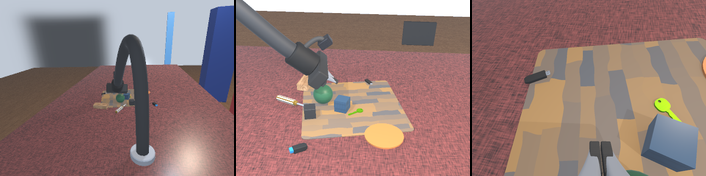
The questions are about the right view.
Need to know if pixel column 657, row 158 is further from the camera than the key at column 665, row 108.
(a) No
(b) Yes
(a)

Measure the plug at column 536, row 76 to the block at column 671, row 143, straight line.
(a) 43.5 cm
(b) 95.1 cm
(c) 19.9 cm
(c)

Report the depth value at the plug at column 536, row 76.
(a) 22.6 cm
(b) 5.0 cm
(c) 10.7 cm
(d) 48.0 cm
(a)

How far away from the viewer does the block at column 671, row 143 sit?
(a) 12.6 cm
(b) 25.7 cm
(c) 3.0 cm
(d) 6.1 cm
(a)

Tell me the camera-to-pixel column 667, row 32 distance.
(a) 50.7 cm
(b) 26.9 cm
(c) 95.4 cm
(b)

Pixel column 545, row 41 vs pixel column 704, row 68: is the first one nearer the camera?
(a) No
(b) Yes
(a)

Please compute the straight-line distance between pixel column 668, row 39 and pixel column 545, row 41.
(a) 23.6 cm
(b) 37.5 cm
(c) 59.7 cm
(a)

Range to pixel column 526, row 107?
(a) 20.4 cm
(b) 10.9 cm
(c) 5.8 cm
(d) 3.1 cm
(a)

